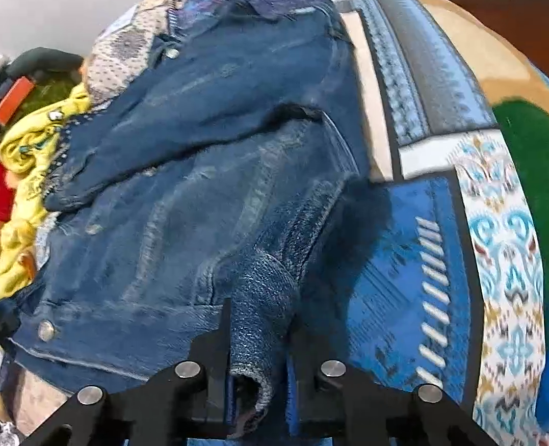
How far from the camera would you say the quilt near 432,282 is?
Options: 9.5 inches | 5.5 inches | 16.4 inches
5.5 inches
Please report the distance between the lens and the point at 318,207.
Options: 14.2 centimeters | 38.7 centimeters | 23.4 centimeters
14.2 centimeters
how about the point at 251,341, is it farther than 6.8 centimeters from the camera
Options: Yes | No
Yes
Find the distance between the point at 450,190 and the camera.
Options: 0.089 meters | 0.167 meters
0.167 meters
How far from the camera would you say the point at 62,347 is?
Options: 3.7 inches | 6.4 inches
6.4 inches
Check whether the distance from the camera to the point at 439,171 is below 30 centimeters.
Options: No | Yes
Yes
